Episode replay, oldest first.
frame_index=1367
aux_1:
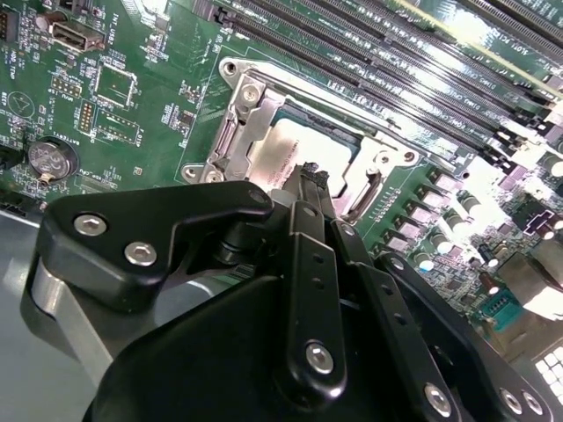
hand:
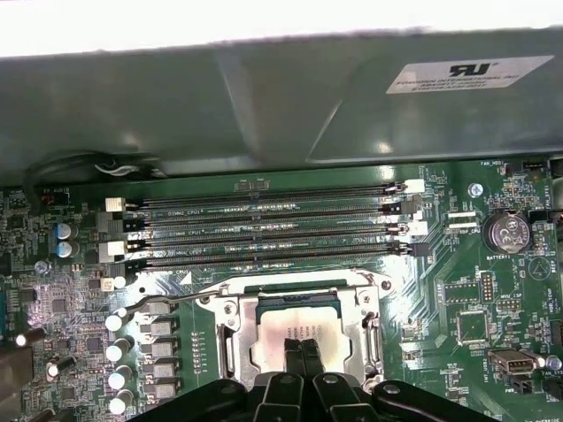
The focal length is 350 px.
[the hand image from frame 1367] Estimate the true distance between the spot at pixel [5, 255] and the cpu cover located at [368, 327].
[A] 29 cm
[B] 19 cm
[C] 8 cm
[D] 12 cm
B
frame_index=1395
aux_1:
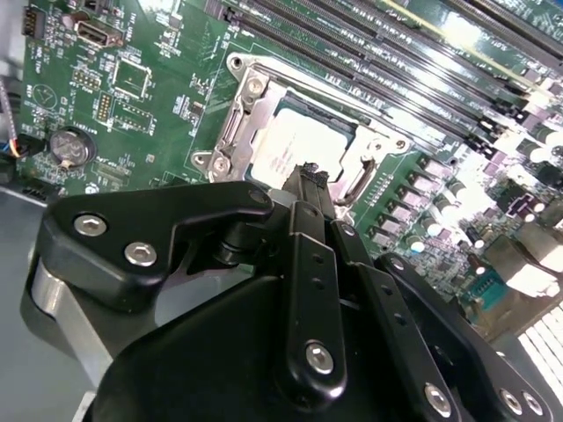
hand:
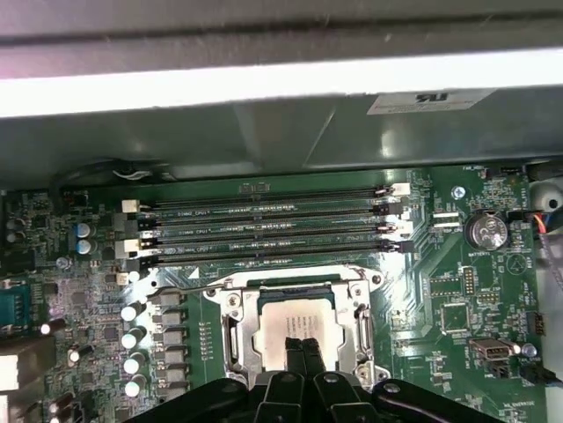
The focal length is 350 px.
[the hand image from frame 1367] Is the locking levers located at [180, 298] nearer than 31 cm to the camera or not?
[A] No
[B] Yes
B
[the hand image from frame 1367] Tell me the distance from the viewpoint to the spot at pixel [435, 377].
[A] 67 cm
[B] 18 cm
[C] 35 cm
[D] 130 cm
B
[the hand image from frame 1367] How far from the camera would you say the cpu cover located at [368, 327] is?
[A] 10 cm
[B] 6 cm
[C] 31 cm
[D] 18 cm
D
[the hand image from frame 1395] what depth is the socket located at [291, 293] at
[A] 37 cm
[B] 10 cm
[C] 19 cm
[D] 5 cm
C
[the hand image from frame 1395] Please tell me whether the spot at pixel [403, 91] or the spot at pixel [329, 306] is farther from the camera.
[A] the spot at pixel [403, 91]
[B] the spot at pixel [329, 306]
B
